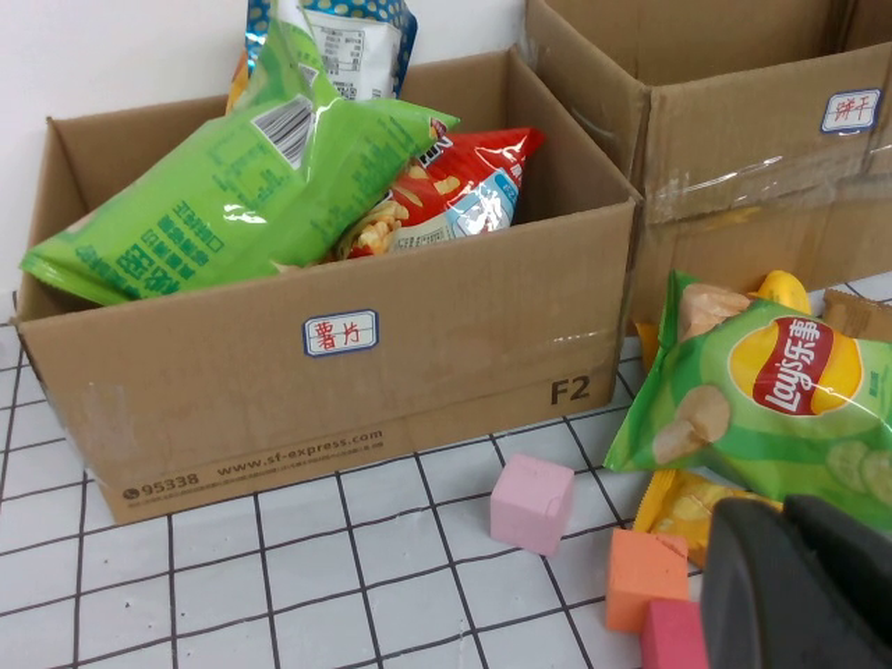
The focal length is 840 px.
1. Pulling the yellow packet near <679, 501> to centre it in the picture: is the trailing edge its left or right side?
right
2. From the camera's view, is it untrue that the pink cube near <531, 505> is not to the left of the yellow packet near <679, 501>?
yes
